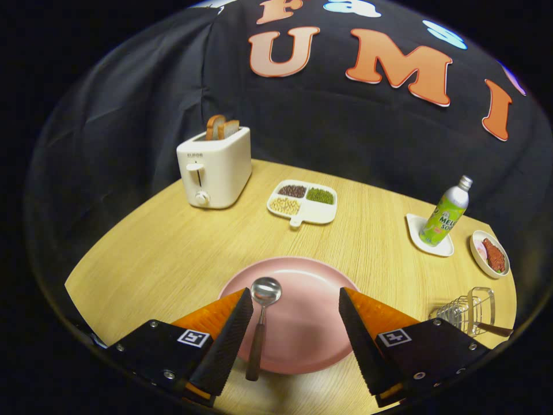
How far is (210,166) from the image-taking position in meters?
0.357

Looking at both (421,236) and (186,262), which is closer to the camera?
(186,262)

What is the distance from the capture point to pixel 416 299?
23.1cm

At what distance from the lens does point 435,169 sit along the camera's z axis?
500 millimetres

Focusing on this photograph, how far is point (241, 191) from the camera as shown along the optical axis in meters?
0.513

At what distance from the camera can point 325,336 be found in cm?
19.4

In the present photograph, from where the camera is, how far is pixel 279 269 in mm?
287

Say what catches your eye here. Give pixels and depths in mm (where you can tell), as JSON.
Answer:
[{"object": "spoon", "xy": [262, 311], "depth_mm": 228}, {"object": "wire cutlery holder", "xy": [468, 311]}, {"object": "dark wooden handle", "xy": [494, 329]}, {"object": "pink plate", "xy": [304, 288], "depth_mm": 265}, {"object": "green bottle", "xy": [445, 213], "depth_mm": 282}, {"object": "white toaster", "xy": [215, 167], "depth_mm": 359}]

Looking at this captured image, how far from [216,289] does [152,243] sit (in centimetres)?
19.4

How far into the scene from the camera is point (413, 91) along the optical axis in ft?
1.237

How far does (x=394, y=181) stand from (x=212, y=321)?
0.751m

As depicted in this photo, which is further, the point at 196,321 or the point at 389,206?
the point at 389,206

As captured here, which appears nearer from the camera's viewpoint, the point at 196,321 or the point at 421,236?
the point at 196,321

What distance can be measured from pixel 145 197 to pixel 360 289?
3.491 feet

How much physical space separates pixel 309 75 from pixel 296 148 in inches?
14.24

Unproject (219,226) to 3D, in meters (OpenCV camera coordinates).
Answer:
(-0.122, 0.045, 0.391)

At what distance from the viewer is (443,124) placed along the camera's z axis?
1.266ft

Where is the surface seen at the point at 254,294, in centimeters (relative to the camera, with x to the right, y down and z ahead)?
(-3.4, 14.1, 24.1)
